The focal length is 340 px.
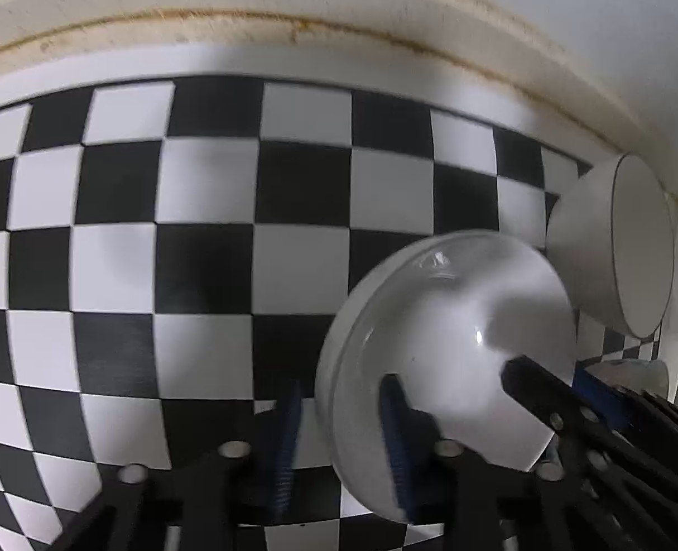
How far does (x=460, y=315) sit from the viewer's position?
16.2 cm

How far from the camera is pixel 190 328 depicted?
13.0 cm

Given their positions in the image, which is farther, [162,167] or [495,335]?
[495,335]

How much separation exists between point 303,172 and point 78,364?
5.19 inches

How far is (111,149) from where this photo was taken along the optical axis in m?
0.118

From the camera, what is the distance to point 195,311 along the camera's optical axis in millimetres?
131

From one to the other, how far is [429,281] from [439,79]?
0.366 ft

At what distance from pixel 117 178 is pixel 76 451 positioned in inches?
5.18

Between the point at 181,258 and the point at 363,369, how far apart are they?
9.4cm

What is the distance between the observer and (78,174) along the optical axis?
0.114 meters

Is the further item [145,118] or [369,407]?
[369,407]

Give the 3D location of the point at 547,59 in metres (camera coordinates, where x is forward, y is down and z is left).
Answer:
(0.163, -0.147, -0.139)

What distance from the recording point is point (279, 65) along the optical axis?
13.7cm

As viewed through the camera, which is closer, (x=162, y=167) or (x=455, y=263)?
(x=162, y=167)

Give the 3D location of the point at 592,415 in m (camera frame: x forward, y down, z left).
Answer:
(0.094, 0.051, -0.096)

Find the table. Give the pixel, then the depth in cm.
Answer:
(224, 229), 13.3 cm

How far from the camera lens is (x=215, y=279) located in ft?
0.436

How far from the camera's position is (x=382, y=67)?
5.95 inches
